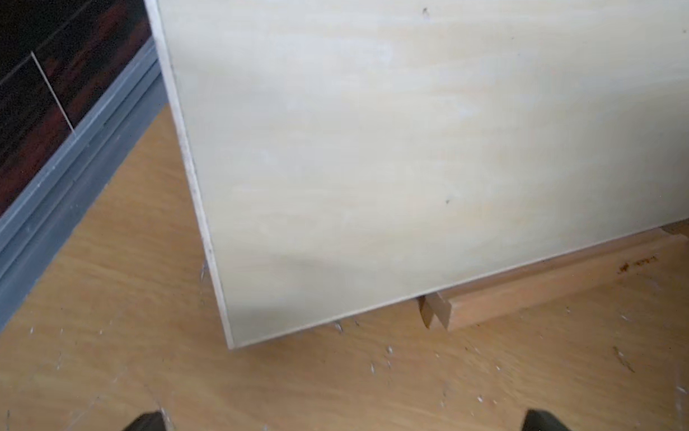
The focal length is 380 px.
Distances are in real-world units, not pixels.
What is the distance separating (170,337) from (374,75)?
199mm

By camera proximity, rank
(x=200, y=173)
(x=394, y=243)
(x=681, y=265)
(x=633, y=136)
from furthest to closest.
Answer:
(x=681, y=265) > (x=633, y=136) > (x=394, y=243) > (x=200, y=173)

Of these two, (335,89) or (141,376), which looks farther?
(141,376)

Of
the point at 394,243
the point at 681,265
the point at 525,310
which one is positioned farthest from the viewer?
the point at 681,265

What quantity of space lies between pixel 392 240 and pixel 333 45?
95 mm

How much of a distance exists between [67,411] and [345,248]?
7.27 inches

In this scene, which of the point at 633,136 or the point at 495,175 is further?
the point at 633,136

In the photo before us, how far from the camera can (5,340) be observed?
0.225 metres

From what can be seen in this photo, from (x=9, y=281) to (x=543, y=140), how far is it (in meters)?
0.372

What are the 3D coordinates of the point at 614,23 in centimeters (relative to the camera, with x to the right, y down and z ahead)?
(12.2, -8.2, 17.5)

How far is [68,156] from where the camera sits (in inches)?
13.83

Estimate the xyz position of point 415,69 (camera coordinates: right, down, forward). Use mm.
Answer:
(28, -54, 151)

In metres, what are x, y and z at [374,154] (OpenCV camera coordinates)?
(0.013, -0.025, 0.165)

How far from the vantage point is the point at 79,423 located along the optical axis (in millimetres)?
208

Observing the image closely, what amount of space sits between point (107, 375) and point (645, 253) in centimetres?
35.5

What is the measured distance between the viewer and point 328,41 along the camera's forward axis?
132 millimetres

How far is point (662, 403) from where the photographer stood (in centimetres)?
26.7

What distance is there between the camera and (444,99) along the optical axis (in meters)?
0.164

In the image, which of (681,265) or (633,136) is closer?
(633,136)

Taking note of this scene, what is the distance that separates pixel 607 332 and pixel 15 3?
51.0cm

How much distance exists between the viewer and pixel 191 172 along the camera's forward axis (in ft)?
0.442

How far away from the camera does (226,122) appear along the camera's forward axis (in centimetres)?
13.2

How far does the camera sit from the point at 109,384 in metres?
0.221
